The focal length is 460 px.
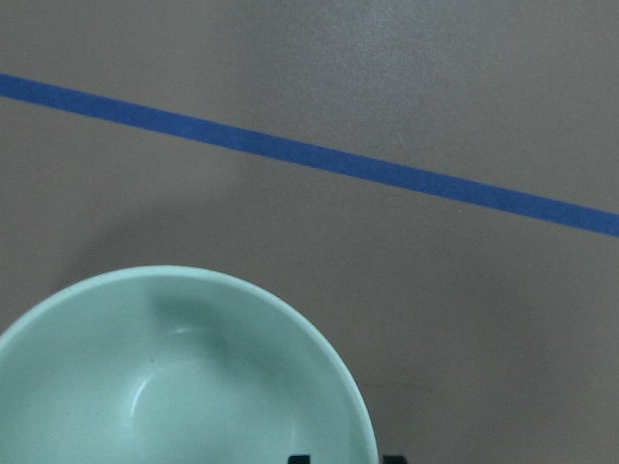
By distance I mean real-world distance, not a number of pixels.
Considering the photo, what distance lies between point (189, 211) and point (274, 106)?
0.059m

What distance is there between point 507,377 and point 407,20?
0.164 meters

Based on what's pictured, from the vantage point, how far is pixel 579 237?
0.678ft

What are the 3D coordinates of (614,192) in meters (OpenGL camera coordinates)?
(0.137, 0.018, -0.208)

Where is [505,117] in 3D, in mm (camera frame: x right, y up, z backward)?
(88, 52, -208)

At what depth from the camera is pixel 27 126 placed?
0.659ft

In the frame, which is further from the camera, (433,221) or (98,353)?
(433,221)

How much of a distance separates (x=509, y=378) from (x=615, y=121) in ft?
0.410

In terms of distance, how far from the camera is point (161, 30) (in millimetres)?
205

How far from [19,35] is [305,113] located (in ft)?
0.431

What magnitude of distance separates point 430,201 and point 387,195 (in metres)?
0.019

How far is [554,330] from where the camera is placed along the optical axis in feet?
0.670

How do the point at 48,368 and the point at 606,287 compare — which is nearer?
the point at 48,368

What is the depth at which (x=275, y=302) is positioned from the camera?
14.8 centimetres

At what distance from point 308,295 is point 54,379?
0.330 ft

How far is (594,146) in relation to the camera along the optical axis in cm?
20.9

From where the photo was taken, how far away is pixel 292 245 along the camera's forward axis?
20.2 cm

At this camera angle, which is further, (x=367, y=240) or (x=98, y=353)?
(x=367, y=240)

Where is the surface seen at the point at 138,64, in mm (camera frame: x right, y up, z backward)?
(-76, 74, -204)

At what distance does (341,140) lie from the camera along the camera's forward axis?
0.673 feet

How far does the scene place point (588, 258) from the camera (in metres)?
0.206
